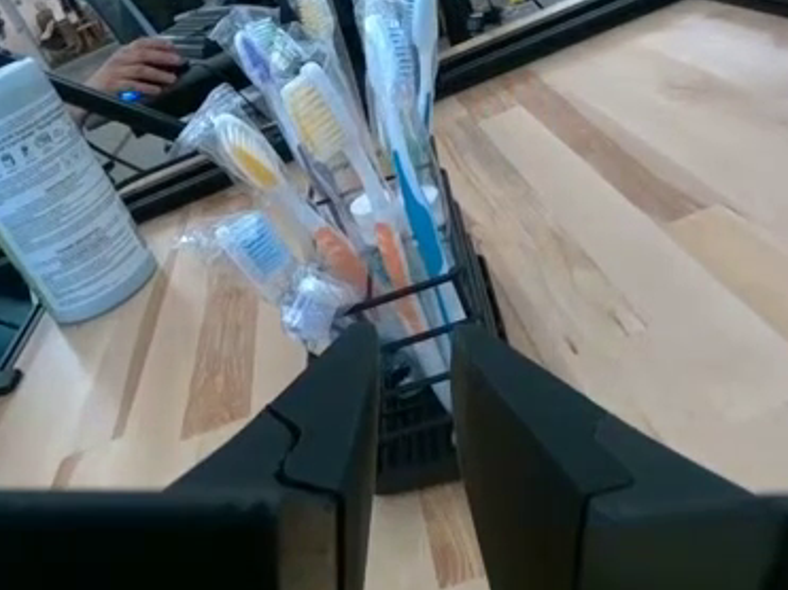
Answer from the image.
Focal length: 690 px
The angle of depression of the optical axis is 33°.
